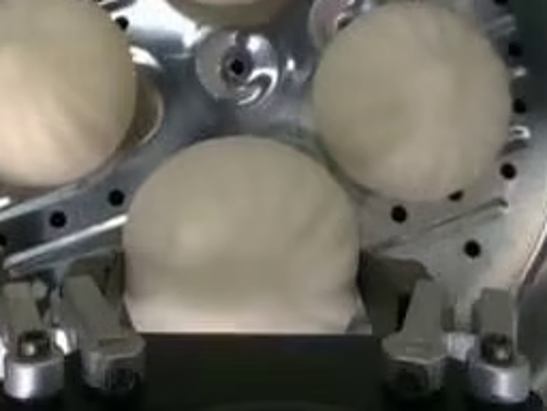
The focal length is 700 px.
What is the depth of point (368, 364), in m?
0.156
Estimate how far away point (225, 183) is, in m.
0.229
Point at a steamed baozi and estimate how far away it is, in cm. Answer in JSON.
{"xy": [240, 230], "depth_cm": 22.3}
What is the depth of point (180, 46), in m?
0.300
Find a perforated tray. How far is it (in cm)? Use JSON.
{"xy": [244, 65], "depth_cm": 29.8}
